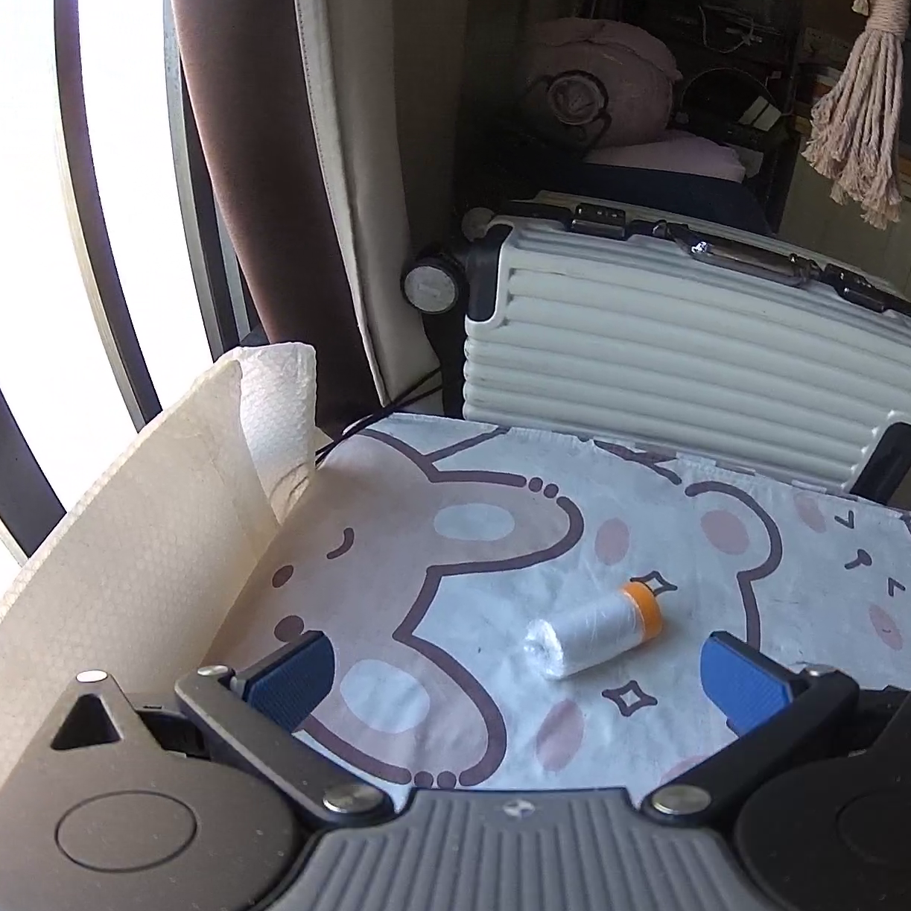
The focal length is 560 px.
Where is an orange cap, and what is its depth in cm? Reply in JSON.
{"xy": [640, 594], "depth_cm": 37.1}
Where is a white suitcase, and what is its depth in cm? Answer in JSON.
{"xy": [665, 331], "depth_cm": 44.7}
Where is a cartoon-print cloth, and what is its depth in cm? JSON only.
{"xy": [433, 536], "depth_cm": 45.1}
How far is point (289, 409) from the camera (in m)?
0.45
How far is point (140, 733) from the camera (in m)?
0.07
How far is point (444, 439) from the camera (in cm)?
52.5
